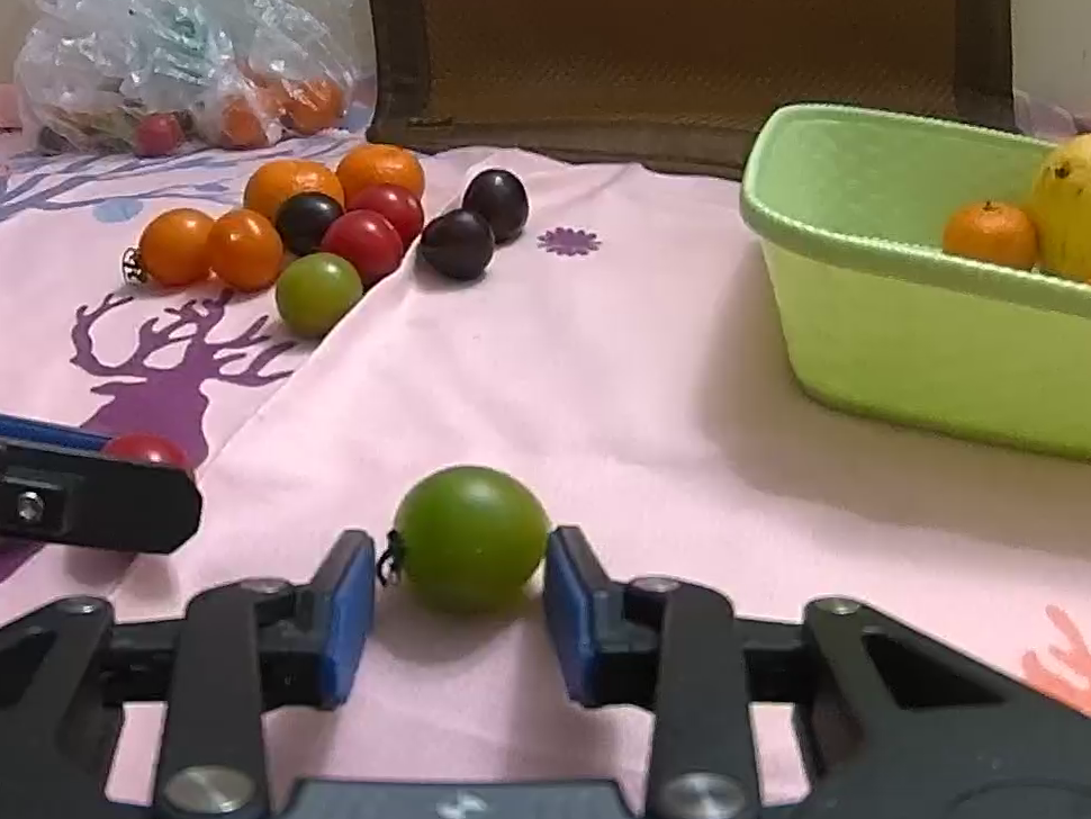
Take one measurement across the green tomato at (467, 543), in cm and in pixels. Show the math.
Actual size: about 2.8 cm
Edge pixels: (452, 614), (484, 466)
Size in pixels = sqrt((484 - 452)^2 + (614 - 466)^2) = 151 px
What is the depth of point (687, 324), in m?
0.25
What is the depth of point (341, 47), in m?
0.51
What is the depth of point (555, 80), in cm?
46.7
